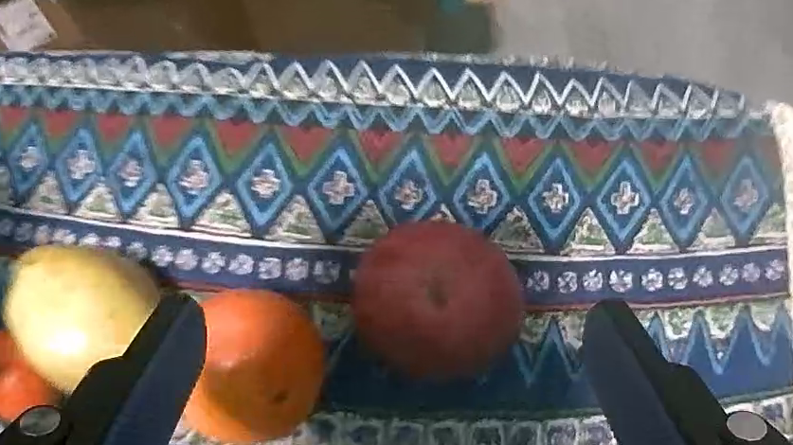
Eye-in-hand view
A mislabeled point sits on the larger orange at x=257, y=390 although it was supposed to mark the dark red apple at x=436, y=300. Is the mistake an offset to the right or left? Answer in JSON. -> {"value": "left"}
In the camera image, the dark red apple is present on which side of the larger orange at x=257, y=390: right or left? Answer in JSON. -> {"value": "right"}
